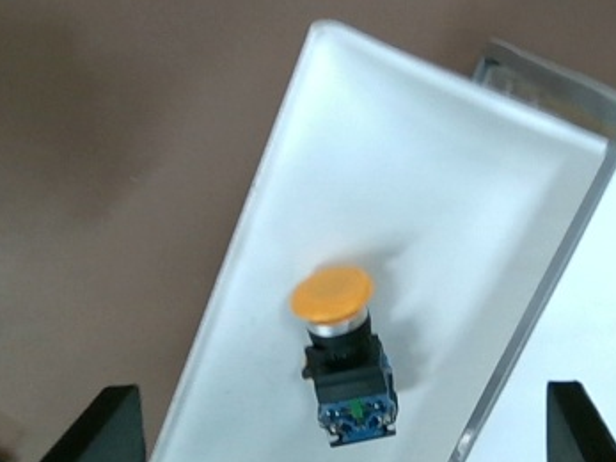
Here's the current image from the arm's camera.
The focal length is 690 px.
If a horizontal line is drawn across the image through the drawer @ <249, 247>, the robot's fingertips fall below it.
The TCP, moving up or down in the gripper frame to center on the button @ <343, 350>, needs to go 2 inches down.
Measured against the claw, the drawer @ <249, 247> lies left.
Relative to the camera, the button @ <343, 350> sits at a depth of 12 inches.
